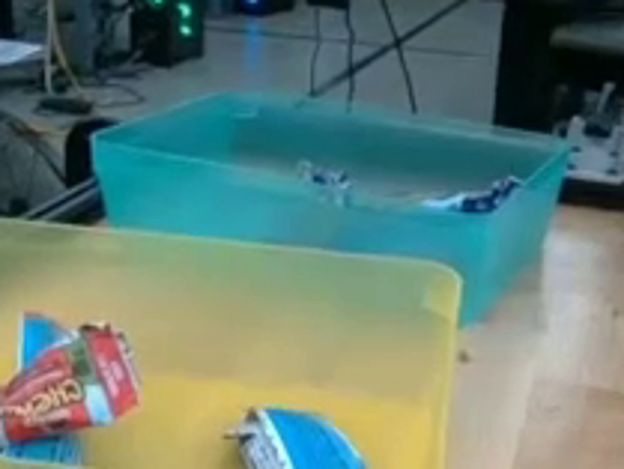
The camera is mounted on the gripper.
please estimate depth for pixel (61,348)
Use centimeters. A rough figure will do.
37 centimeters.
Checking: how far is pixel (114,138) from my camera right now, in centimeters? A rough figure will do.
62 centimeters.
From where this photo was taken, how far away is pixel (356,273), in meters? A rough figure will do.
0.45 meters.
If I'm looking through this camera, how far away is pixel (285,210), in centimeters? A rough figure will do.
55 centimeters.
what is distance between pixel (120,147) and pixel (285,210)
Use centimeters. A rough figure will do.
12 centimeters.
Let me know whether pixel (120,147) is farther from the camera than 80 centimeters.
Nope.
